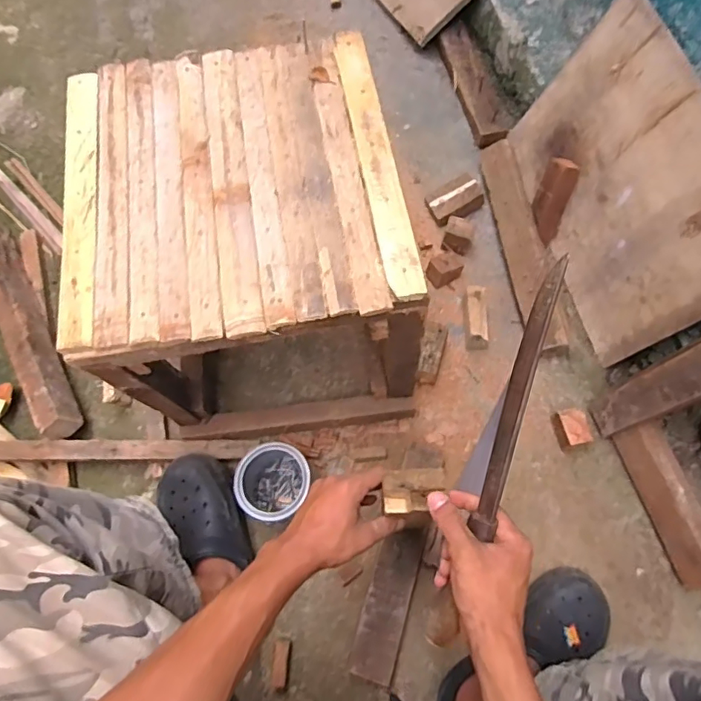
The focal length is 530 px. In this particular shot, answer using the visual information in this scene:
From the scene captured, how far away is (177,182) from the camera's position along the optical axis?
0.607m

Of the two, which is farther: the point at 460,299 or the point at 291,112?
the point at 460,299

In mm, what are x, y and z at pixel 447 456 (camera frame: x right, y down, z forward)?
(160, 175, 878)

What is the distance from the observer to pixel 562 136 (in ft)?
3.141

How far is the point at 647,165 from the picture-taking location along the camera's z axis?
2.692ft

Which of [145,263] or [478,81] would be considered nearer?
[145,263]

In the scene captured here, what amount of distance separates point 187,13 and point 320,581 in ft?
4.278

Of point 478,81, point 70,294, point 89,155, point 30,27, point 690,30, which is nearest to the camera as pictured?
point 70,294

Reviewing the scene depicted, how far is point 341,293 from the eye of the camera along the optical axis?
0.536 meters

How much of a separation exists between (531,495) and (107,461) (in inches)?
27.51

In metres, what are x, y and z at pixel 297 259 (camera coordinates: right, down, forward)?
(-0.055, -0.095, 0.553)

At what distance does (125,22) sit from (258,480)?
3.821 ft

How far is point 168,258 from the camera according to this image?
1.863ft

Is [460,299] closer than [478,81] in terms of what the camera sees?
Yes

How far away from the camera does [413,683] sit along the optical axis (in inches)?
29.88

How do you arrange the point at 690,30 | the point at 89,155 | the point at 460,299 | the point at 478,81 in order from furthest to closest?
the point at 478,81 → the point at 460,299 → the point at 690,30 → the point at 89,155

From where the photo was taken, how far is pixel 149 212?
0.593 metres

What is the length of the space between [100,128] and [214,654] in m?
0.583

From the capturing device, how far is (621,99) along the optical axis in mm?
849

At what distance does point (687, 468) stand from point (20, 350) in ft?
3.696

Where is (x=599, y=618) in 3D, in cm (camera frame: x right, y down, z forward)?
(33.7, 36.3, 71.9)

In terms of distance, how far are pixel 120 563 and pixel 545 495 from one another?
63.0 cm

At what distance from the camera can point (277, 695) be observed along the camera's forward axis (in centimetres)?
77.0
